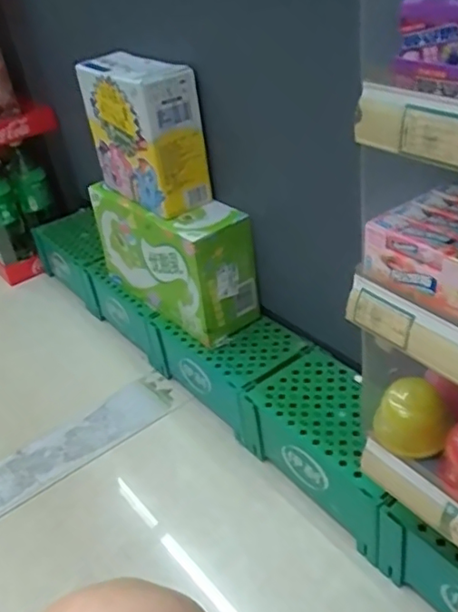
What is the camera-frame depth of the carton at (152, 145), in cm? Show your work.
Edges: (125, 51), (166, 218)
Real span across the view: about 28.4 cm
Span in pixels = sqrt((166 - 125)^2 + (218 - 51)^2) = 172 px
Focal length: about 610 px
Depth = focal length * real span / span in pixels = 610 * 28.4 / 172 = 100.7 cm
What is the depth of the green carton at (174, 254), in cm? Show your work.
Edges: (105, 263), (255, 263)
Real span across the view: about 27.0 cm
Span in pixels = 255 - 105 = 150 px
Depth = focal length * real span / span in pixels = 610 * 27.0 / 150 = 109.8 cm
